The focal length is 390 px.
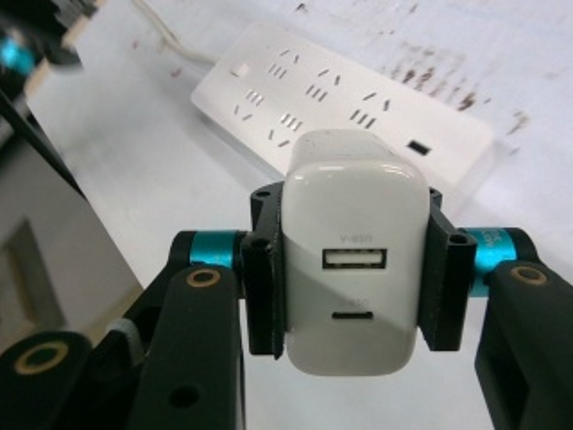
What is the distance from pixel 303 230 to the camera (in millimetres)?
86

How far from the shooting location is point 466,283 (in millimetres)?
81

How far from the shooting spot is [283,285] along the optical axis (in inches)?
3.62

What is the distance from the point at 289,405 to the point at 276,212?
160mm

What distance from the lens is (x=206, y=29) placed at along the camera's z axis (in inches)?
15.22

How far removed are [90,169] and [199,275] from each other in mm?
360

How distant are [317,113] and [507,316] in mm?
198

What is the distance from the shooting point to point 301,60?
0.269 meters

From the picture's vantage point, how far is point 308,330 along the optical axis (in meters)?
0.094

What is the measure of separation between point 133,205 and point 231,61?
0.145m

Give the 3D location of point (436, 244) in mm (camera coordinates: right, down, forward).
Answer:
(33, 6, 84)

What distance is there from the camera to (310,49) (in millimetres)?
268

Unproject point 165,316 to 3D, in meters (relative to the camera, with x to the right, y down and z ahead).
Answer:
(-0.020, 0.016, 0.064)

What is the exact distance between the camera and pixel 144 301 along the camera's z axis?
77 mm

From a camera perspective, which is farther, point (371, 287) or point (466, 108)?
point (466, 108)

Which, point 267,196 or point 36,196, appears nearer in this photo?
point 267,196

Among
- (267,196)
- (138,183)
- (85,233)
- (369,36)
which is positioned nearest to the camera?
(267,196)
